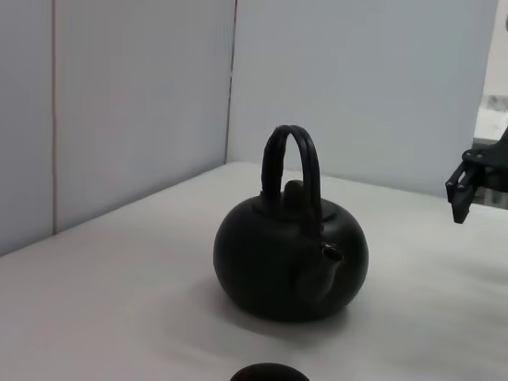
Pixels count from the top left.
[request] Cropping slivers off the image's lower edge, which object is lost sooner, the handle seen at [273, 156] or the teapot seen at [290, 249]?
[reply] The teapot.
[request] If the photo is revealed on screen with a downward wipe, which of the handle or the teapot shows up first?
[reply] The handle.
